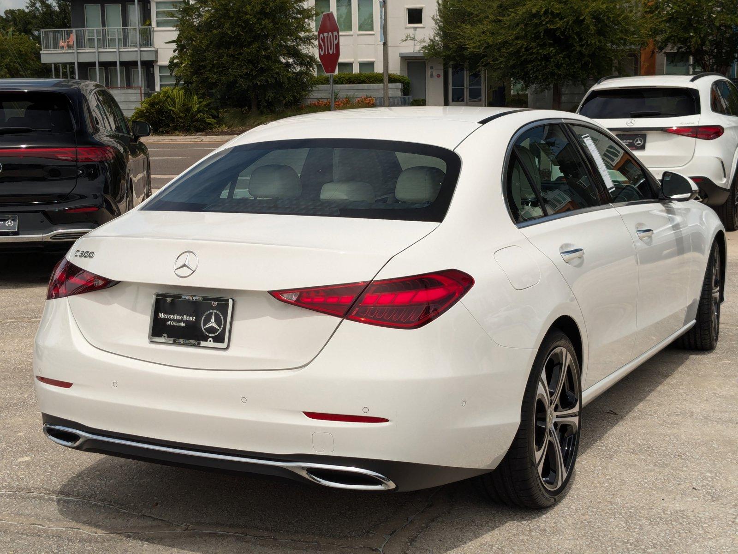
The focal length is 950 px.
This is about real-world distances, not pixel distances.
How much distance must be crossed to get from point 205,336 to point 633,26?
33.3 meters

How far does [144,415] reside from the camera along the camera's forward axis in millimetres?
3146

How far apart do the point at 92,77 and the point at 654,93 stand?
48.7m

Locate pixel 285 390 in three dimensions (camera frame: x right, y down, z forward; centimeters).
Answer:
(-26, 36, 298)

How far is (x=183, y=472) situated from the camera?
407cm

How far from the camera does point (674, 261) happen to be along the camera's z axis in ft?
16.5

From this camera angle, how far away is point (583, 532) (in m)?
3.42

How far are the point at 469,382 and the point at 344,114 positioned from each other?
5.98 feet

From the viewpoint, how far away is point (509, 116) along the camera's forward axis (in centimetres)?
410

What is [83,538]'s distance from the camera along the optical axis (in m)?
3.41

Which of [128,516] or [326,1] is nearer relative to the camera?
[128,516]

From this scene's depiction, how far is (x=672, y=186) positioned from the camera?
16.7ft

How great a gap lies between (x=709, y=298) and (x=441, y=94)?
43.6 meters

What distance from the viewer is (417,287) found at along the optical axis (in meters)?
2.97

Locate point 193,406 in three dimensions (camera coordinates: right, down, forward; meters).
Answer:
(-0.57, 0.42, 3.09)

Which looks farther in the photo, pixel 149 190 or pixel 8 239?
pixel 149 190

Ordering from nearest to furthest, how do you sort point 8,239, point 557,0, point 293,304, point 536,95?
point 293,304, point 8,239, point 557,0, point 536,95

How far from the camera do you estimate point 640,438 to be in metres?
4.44

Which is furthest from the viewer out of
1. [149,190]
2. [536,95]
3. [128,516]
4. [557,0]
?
[536,95]

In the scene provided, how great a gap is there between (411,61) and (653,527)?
152 ft

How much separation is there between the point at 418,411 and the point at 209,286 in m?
0.78

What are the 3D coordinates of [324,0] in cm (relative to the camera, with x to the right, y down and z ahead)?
(-224, -1377, 4731)
